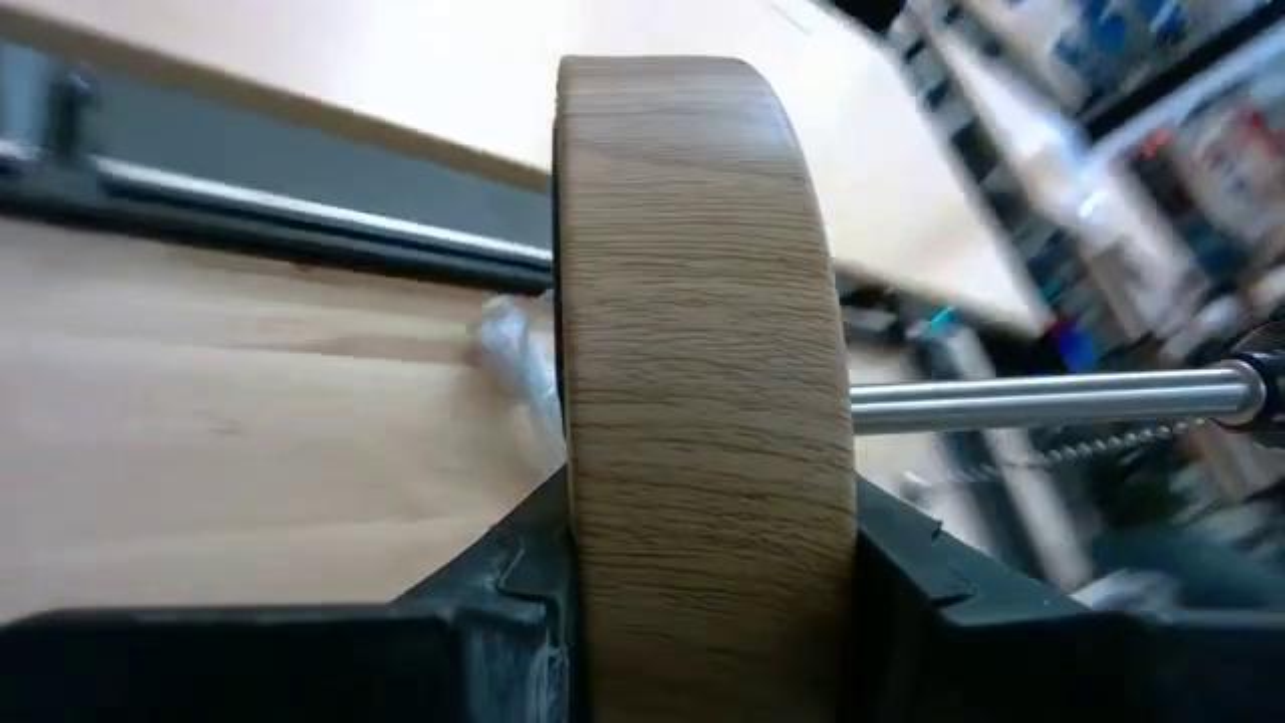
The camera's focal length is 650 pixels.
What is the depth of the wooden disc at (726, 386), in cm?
7.9
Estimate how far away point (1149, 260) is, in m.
2.206
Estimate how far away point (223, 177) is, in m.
0.357
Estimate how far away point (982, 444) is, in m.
0.705
